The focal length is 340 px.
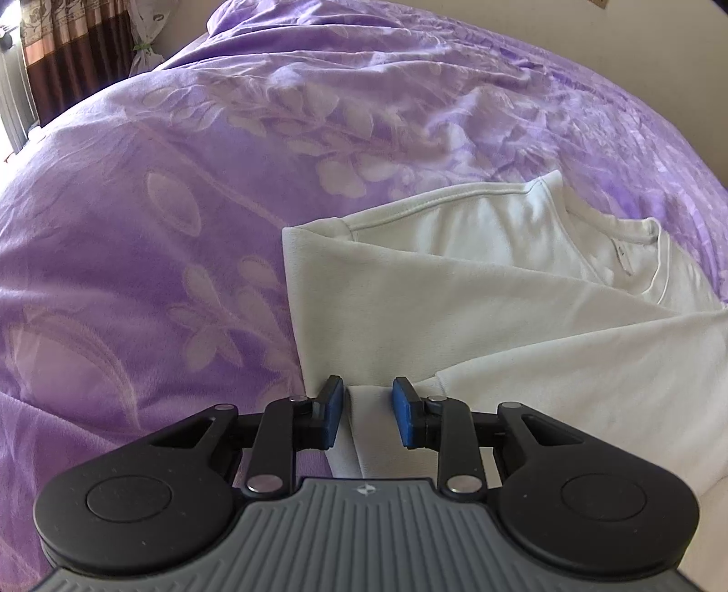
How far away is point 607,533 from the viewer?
0.124ft

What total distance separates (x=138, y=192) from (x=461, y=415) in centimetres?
17.8

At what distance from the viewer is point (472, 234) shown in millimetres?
206

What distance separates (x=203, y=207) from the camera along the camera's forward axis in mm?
159

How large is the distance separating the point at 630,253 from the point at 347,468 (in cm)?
30.6

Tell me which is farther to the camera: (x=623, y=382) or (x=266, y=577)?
(x=623, y=382)

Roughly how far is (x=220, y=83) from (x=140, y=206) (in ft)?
0.440

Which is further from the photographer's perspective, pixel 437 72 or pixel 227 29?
pixel 227 29

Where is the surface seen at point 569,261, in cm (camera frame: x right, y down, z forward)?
(14.7, -3.1, 21.2)

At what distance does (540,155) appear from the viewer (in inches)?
10.92

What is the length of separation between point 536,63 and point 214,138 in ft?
2.584

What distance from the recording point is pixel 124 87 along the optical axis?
0.579ft

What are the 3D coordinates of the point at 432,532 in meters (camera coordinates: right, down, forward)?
(0.012, 0.039, 0.048)

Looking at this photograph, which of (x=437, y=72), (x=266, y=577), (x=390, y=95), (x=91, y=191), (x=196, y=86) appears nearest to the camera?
(x=266, y=577)

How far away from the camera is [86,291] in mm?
113

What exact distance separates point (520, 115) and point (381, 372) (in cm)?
36.4

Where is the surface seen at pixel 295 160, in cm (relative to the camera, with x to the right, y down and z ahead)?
(-4.5, -9.2, 20.0)

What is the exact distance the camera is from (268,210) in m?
0.179

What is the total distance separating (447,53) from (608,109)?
44.6 centimetres

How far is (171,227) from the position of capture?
14.6 cm

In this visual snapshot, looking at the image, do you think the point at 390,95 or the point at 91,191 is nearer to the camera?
the point at 91,191

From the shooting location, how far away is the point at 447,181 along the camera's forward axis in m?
0.227

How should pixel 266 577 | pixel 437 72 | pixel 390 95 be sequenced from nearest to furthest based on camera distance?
pixel 266 577 → pixel 390 95 → pixel 437 72
